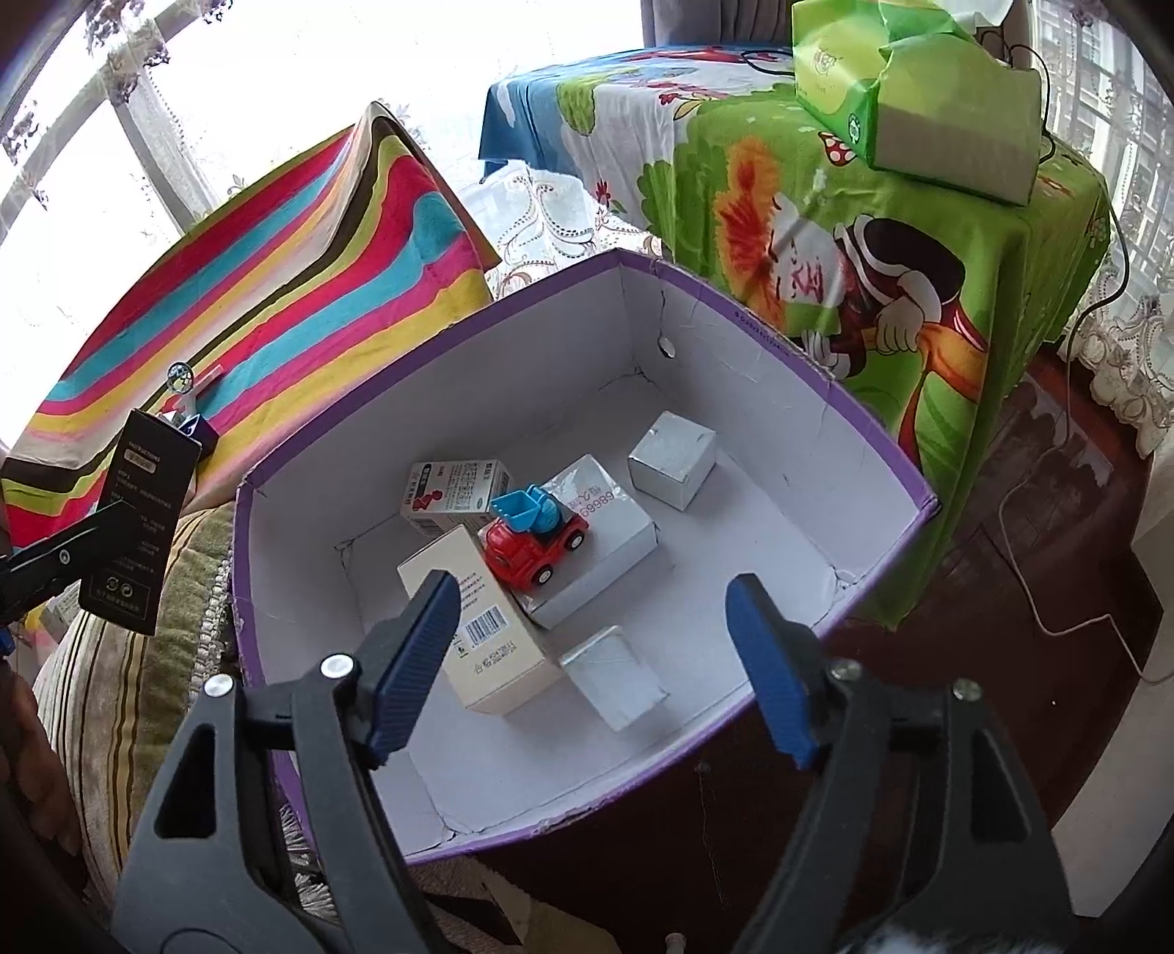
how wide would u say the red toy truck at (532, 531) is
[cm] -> Looks like 5.2 centimetres.
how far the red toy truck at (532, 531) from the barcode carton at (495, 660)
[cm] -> Close to 6.9 centimetres.
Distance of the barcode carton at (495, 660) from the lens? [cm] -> About 20.4 centimetres from the camera.
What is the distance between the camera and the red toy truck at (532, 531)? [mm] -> Maybe 227 millimetres.
